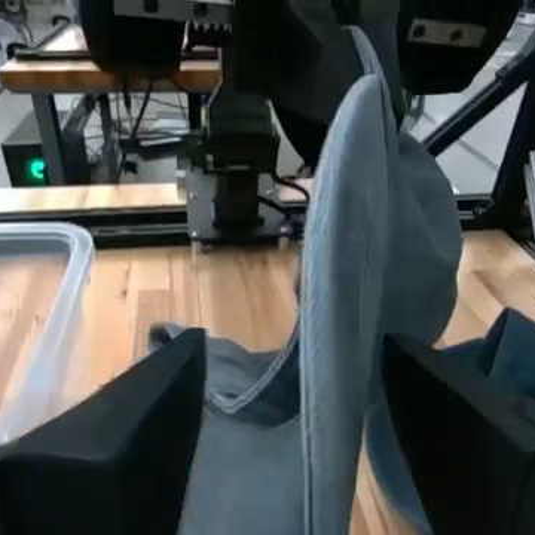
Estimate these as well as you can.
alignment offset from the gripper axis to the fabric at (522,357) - 199 mm to the right and 140 mm down
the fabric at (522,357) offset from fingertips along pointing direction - 241 mm
